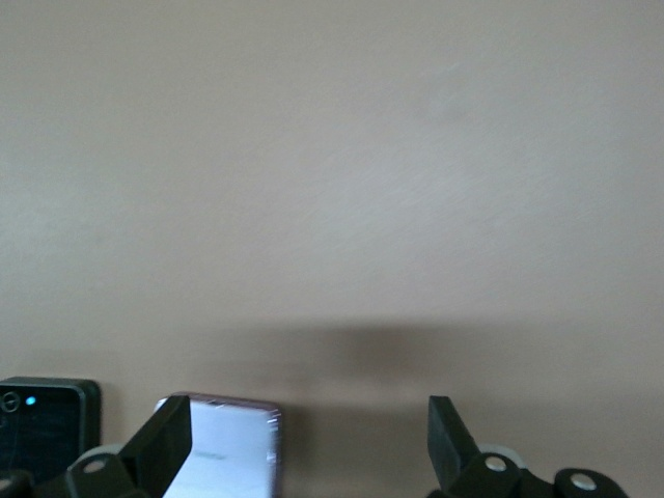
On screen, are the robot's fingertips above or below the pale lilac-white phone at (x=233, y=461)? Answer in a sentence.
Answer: The robot's fingertips appear above the pale lilac-white phone at (x=233, y=461) in the photo.
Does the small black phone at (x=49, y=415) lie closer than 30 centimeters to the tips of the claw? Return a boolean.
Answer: true
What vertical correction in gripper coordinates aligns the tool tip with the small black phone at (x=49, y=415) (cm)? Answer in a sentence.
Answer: The up/down move of the end effector in its own frame that lines it up with the small black phone at (x=49, y=415) is 4.6 centimeters down.
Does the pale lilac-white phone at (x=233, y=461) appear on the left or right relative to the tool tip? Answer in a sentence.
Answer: With the gripper as reference, the pale lilac-white phone at (x=233, y=461) sits to the left.
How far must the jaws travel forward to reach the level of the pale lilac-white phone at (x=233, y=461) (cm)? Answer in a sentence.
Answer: Looking down the gripper's axis, the fingertips are behind the pale lilac-white phone at (x=233, y=461) by 6.0 centimeters.
